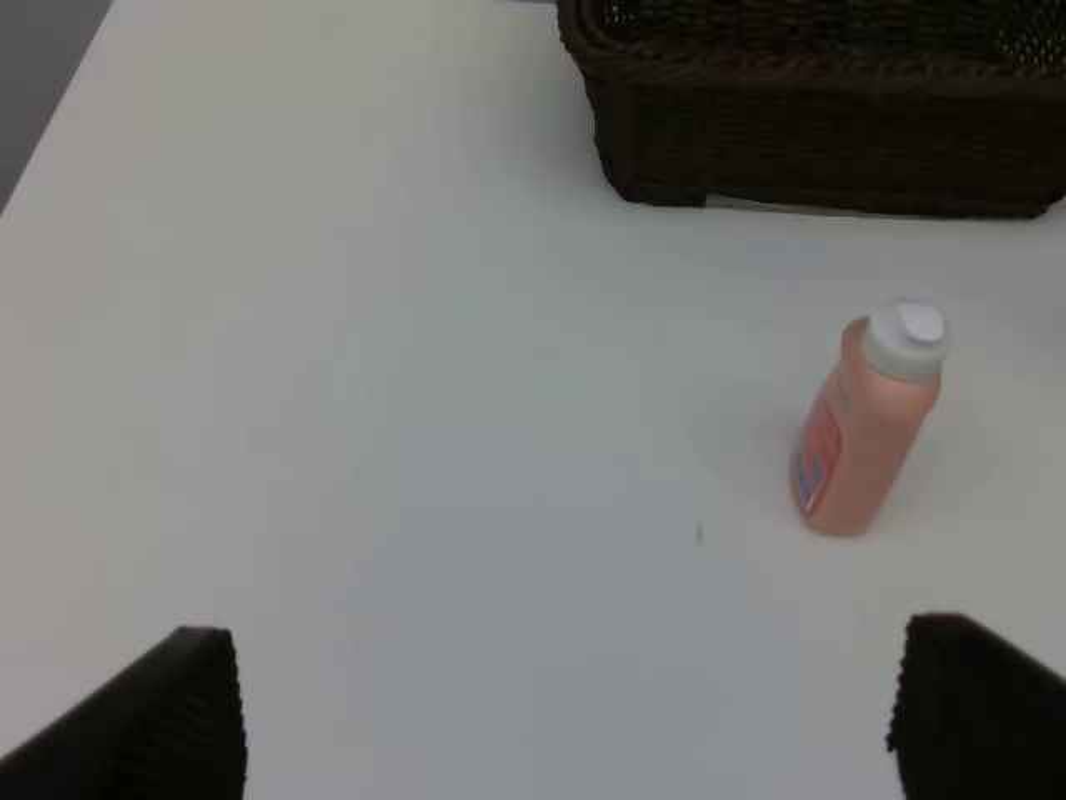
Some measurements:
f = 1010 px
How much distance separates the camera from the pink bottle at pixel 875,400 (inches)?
13.5in
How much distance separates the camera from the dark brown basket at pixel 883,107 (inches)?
18.0in
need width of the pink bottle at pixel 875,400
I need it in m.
0.038m
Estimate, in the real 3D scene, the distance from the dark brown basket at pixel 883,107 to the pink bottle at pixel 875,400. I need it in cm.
17.9cm
